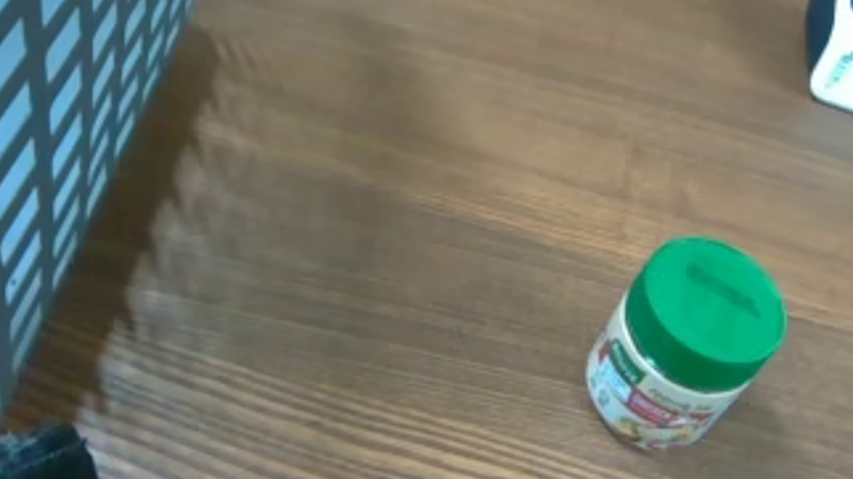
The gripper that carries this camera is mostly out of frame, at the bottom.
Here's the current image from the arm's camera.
1. How much farther forward along the gripper's pointing direction is the jar than the fingertips (inches)? A rough figure will do.
Roughly 9 inches.
2. Is the jar to your left, gripper-wise?
No.
